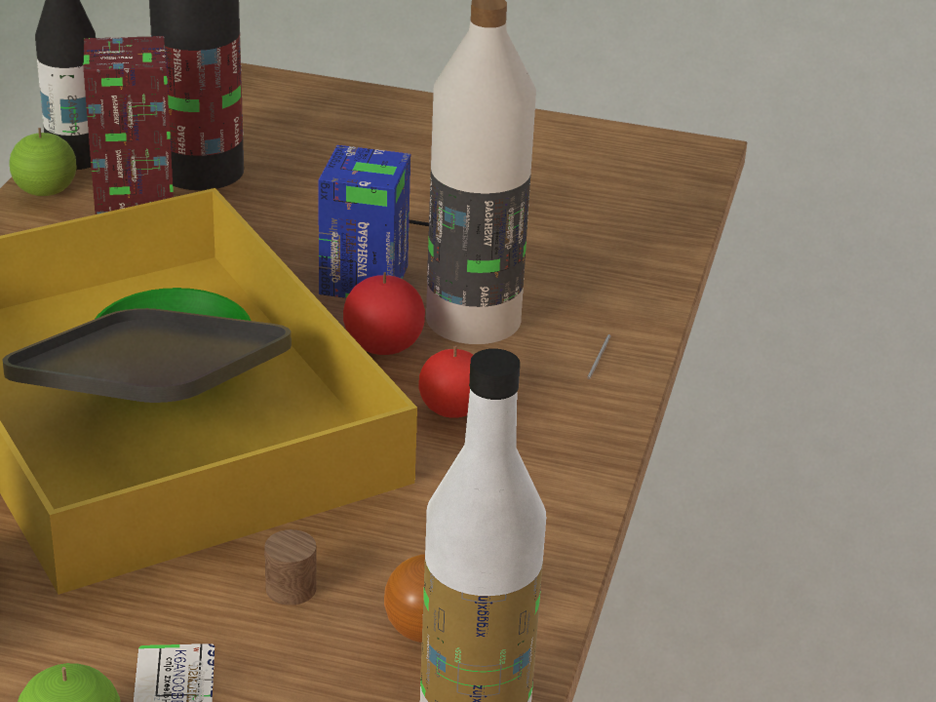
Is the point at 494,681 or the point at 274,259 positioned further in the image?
the point at 274,259

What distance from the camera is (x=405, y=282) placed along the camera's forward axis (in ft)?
5.380

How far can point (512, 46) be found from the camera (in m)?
1.557

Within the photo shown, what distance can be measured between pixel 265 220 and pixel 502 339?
309 millimetres

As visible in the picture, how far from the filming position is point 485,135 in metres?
1.559

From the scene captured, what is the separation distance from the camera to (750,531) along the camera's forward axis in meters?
2.692

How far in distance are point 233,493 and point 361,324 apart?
0.263m

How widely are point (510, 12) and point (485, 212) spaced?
107.30 inches

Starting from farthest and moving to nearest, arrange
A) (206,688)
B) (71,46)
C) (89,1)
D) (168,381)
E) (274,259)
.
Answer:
(89,1)
(71,46)
(274,259)
(168,381)
(206,688)

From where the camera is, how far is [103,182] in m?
1.723

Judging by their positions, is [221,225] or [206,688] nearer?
[206,688]

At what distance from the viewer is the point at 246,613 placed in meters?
1.361

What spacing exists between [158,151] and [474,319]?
0.336 metres

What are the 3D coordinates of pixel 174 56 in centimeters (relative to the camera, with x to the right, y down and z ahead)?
(-28.8, -28.9, 181.4)

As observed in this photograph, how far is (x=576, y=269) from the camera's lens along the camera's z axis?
179.2 cm

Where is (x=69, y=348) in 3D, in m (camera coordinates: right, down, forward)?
(-0.333, -0.002, 1.549)

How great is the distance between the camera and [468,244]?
1.618 m
